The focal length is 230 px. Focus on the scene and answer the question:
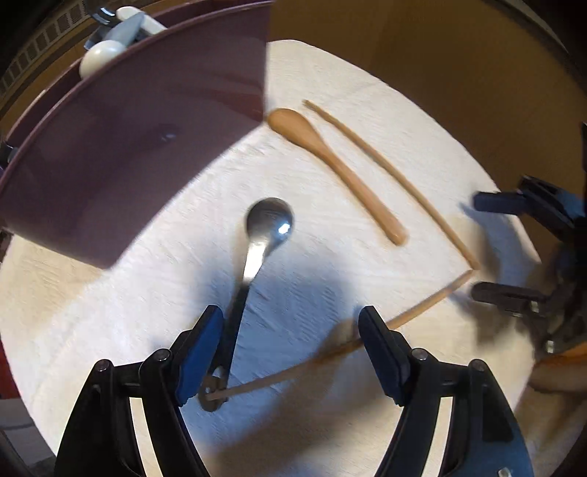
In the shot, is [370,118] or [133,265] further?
[370,118]

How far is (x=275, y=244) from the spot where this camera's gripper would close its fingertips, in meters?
0.039

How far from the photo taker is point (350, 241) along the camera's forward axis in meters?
0.145

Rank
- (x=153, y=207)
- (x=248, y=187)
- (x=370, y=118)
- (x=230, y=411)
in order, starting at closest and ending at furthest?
1. (x=230, y=411)
2. (x=153, y=207)
3. (x=248, y=187)
4. (x=370, y=118)

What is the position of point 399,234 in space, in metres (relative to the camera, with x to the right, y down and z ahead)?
(0.077, -0.011, 0.148)

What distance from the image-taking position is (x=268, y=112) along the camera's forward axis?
17.5 centimetres

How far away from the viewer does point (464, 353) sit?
126 mm

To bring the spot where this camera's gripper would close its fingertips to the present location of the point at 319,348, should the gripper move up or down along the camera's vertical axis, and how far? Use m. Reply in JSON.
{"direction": "down", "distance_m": 0.023}

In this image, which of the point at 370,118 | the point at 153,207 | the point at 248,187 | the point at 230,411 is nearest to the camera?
the point at 230,411

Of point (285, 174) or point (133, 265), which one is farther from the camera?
point (285, 174)

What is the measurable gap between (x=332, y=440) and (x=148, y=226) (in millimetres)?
188

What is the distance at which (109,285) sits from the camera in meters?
0.118

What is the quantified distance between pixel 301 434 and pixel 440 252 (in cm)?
16.3

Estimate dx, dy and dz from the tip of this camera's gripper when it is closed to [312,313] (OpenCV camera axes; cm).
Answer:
(1.2, 0.3, -0.2)

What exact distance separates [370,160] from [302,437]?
209 mm

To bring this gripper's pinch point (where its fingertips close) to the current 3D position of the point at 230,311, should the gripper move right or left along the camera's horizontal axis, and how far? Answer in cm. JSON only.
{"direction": "left", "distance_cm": 3.5}

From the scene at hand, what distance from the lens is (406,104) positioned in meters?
0.209

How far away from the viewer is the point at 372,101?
19.9 cm

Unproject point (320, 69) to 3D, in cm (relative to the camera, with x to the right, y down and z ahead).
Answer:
(3.5, -22.0, 21.1)

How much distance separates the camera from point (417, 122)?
7.86 inches

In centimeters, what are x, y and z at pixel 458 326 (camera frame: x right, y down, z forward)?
(12.9, 5.9, 13.3)

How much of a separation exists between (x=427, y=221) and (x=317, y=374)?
0.458ft

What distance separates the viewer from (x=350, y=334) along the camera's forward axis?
12.7cm

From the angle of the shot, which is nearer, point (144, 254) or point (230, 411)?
point (230, 411)

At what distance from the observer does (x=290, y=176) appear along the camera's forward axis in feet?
0.510

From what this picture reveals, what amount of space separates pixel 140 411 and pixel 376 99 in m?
0.355

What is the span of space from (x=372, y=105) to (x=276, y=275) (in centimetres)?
20.5
